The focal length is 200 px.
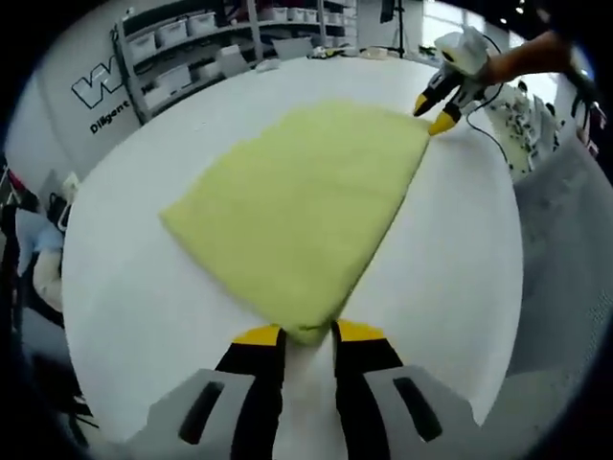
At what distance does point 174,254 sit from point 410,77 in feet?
3.184

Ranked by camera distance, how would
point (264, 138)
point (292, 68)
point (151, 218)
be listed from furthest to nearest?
point (292, 68), point (264, 138), point (151, 218)

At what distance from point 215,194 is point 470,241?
0.895 ft

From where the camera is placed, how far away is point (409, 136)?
264 millimetres

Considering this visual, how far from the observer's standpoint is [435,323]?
0.387 feet

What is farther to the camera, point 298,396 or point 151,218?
point 151,218

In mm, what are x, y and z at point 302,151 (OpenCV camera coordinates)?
(-11, -97, 243)

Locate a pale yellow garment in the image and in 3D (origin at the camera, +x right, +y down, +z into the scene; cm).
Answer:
(297, 201), at (-1.3, -2.6, 19.3)

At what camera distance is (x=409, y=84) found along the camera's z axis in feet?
1.648

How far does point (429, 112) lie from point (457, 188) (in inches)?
10.50

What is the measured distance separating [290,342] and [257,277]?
2.16 inches

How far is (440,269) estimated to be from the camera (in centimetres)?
14.2

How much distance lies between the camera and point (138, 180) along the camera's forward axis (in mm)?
278

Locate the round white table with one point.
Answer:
[124,278]

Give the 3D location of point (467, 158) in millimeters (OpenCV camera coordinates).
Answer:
(246, -111, 234)

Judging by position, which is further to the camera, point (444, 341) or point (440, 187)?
point (440, 187)

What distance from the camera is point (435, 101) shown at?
0.818 feet

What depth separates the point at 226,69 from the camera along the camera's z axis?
1.476 m

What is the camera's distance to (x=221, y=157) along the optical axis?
26.0 cm
